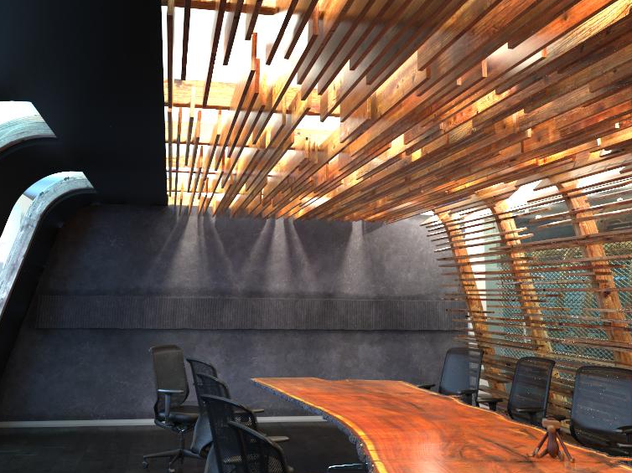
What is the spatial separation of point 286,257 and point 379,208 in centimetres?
213

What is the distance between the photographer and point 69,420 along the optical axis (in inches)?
426

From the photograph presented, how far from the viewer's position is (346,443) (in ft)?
32.3

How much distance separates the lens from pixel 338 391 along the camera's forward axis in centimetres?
820

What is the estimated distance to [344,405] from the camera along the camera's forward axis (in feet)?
23.5

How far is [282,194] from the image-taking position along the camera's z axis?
347 inches

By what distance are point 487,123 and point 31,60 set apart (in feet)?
9.33

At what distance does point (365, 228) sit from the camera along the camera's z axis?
11.8 metres

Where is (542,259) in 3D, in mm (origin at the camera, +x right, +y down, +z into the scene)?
(3080, 309, 10140)

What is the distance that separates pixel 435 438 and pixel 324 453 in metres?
3.79

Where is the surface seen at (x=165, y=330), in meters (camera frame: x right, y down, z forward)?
(-2.18, 1.33, 11.13)

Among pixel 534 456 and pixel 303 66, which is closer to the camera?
pixel 303 66

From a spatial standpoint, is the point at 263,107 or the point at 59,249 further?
the point at 59,249

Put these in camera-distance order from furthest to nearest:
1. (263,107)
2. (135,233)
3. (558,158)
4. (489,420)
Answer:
1. (135,233)
2. (489,420)
3. (558,158)
4. (263,107)

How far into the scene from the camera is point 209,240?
11.3 m

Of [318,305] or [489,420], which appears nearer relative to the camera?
[489,420]

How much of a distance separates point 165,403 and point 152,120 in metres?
3.88

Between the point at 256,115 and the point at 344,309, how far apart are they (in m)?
7.27

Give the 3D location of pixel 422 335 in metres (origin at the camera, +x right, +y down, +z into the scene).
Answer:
(1.66, 1.50, 11.85)

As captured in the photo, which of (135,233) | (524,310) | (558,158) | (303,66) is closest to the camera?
(303,66)

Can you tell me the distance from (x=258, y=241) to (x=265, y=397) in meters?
2.25

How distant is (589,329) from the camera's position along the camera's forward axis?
29.6 feet

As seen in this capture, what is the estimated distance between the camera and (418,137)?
17.6 ft
